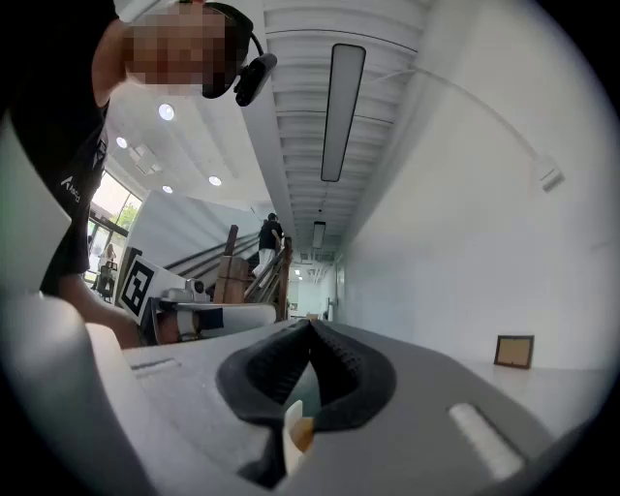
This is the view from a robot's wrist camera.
Query: Estimate the camera's range to the point at x=356, y=135. Use metres. A rough figure will do.
Result: roughly 1.4 m
Query: Estimate the camera's range to the point at x=201, y=207. Use metres. A rough figure will do.
Result: roughly 2.4 m
Query: Estimate the camera's range to the point at x=421, y=270. Use metres. A rough figure will do.
Result: roughly 0.9 m
